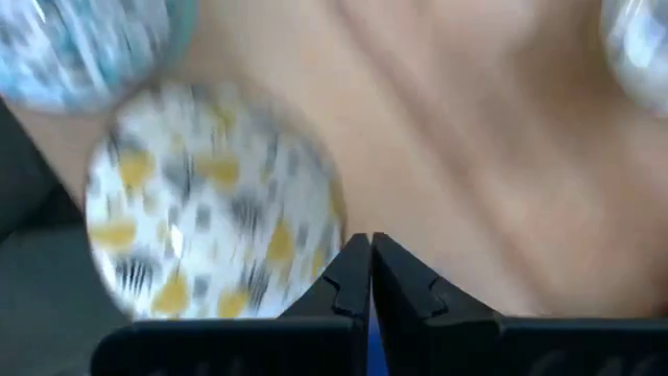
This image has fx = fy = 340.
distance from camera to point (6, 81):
16.6 centimetres
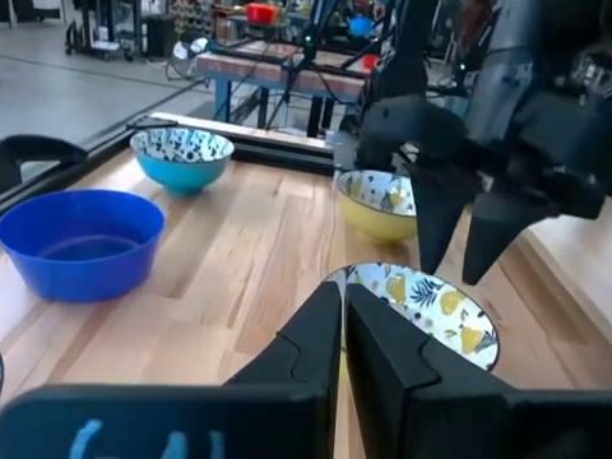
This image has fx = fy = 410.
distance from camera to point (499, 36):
26.9 centimetres
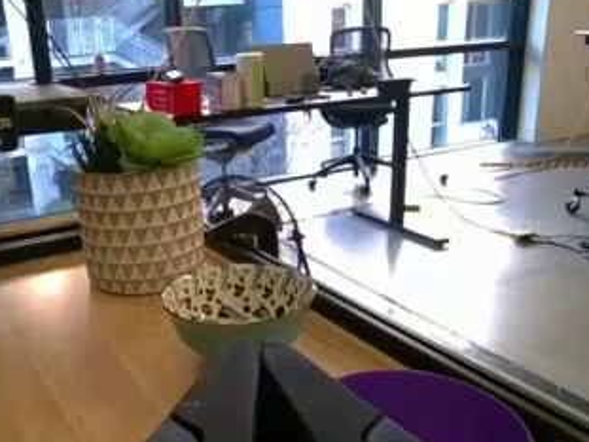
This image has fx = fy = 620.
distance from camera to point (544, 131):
550.3 centimetres
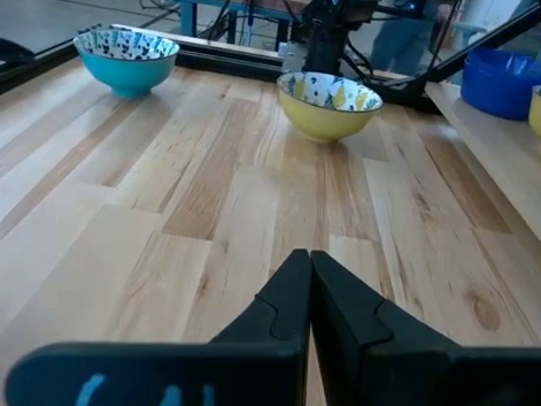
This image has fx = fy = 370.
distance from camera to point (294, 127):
45.6 centimetres
